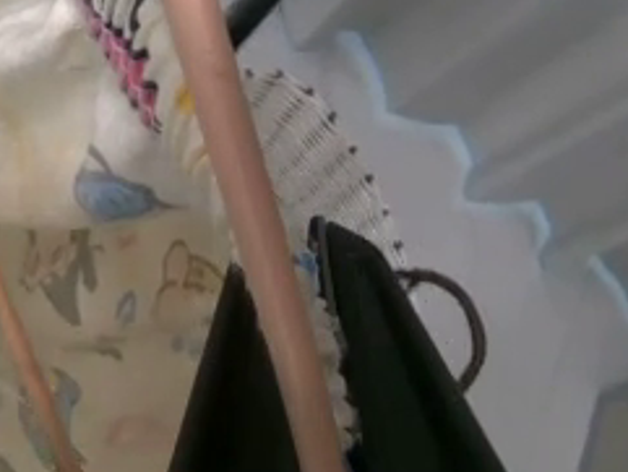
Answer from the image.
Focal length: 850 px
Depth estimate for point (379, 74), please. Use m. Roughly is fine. 1.5
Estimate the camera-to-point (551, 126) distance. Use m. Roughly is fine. 1.4
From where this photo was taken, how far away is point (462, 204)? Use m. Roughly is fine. 1.5
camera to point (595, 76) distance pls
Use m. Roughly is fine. 1.3
